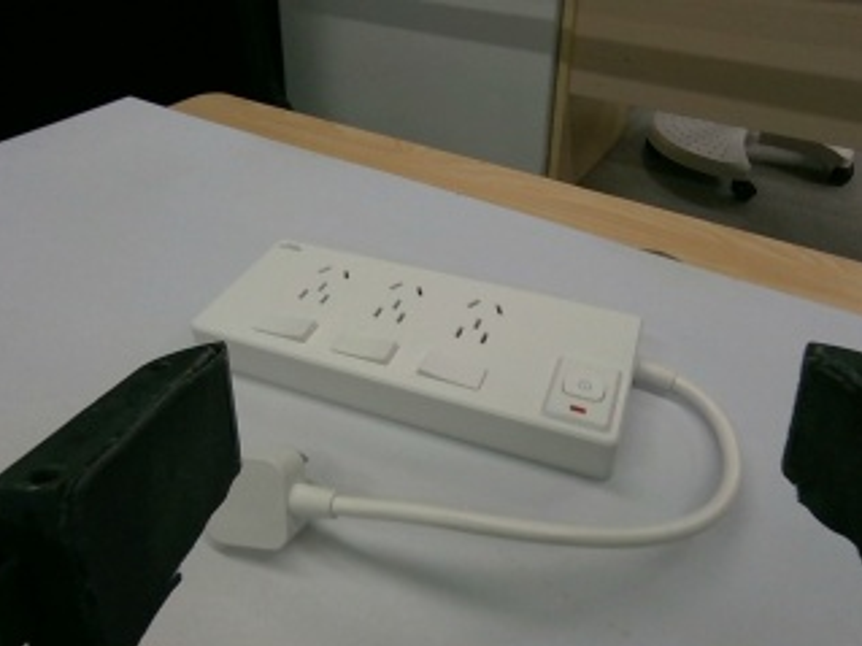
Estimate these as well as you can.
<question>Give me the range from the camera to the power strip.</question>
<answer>Around 26.6cm</answer>
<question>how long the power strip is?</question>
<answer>Around 21.1cm</answer>
